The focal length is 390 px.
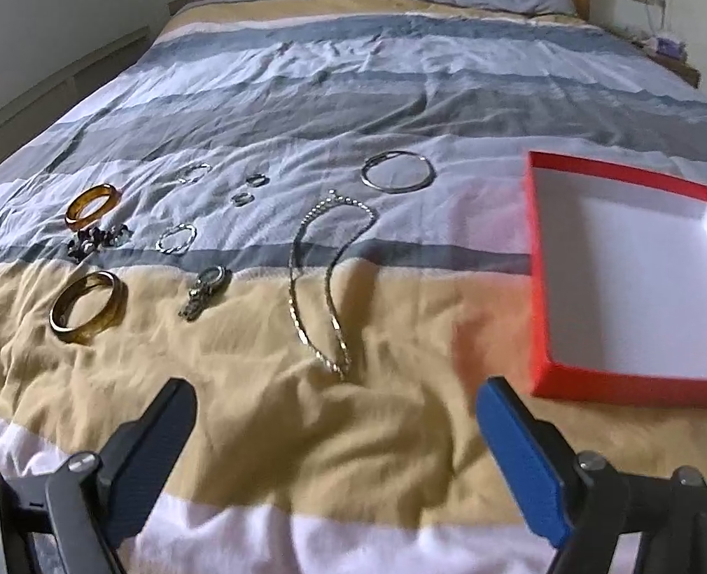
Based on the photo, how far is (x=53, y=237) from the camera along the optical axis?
34.8 centimetres

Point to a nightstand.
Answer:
[672, 63]

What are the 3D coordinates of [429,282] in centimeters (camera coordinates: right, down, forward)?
(5.1, -0.3, 25.9)

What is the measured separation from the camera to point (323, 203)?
33.0 centimetres

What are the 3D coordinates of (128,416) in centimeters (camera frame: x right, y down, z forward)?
(-13.3, 7.9, 19.6)

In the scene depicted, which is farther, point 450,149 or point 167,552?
point 450,149

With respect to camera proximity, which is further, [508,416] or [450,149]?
[450,149]

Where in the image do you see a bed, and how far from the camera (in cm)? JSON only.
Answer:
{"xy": [343, 99], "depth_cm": 49.9}

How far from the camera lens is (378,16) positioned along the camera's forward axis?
0.99m

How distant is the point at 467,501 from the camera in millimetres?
166

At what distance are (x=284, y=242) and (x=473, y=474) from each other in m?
0.21

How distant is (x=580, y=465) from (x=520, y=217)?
26.2 centimetres

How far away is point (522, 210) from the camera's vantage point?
0.30 m

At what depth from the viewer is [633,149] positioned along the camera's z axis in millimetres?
348

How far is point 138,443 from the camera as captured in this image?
7.4cm

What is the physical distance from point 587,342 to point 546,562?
0.451ft

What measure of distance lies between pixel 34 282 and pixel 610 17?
2247mm

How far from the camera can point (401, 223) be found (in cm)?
30.4

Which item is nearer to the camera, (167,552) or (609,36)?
(167,552)
